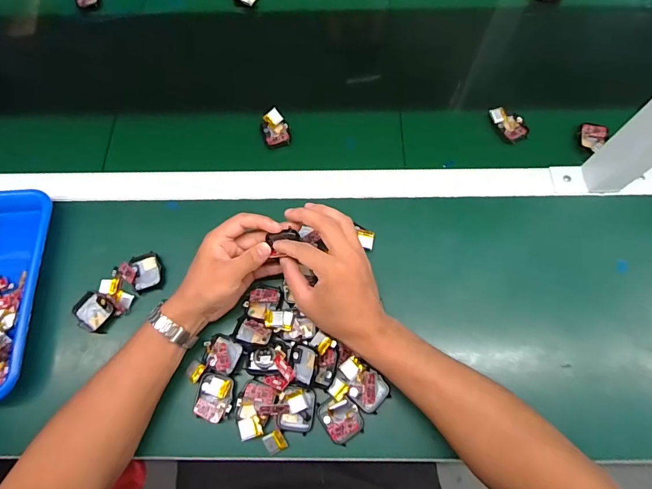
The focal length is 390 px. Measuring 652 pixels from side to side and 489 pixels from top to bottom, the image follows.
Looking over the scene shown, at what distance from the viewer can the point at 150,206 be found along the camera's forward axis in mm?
498

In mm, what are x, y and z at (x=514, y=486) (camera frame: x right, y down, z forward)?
(160, 205, 329)

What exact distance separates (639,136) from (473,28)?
839 millimetres

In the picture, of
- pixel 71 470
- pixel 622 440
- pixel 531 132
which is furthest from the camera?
pixel 531 132

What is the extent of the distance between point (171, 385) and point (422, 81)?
1.159 metres

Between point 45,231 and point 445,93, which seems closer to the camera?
point 45,231

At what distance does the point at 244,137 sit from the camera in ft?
1.762

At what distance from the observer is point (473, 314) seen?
0.447 meters

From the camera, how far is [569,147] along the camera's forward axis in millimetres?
513

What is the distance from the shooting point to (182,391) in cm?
41.2

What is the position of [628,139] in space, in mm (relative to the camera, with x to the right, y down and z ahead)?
(328, -114, 421)

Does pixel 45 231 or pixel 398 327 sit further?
pixel 45 231

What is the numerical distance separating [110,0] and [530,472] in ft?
2.781

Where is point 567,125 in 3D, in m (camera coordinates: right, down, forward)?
(0.320, -0.157, 0.514)

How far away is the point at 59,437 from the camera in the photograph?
0.350m

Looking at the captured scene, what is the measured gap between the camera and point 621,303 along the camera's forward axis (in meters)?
0.451

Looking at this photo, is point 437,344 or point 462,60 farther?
point 462,60

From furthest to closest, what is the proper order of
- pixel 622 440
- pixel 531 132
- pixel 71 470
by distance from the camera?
pixel 531 132, pixel 622 440, pixel 71 470

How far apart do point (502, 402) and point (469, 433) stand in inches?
1.61

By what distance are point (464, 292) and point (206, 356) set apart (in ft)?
0.997

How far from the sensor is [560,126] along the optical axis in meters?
0.513

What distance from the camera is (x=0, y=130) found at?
545 mm

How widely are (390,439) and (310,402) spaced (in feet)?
0.295
